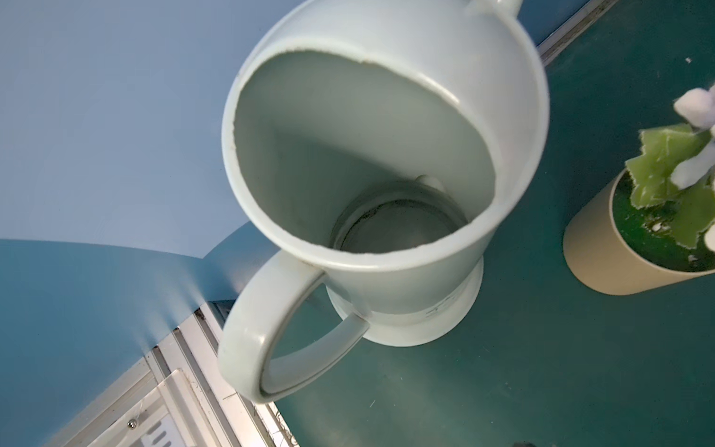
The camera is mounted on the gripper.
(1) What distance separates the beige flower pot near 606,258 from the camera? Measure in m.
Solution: 0.220 metres
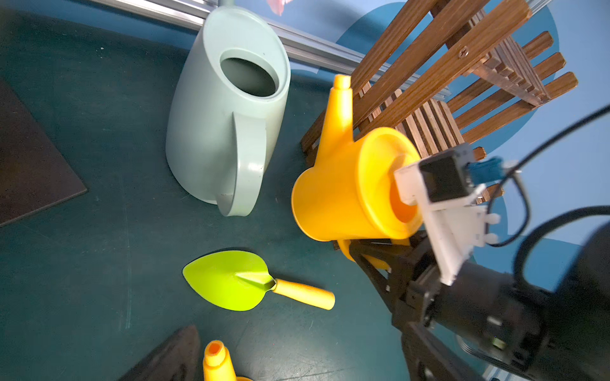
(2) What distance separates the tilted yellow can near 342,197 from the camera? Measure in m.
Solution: 0.186 metres
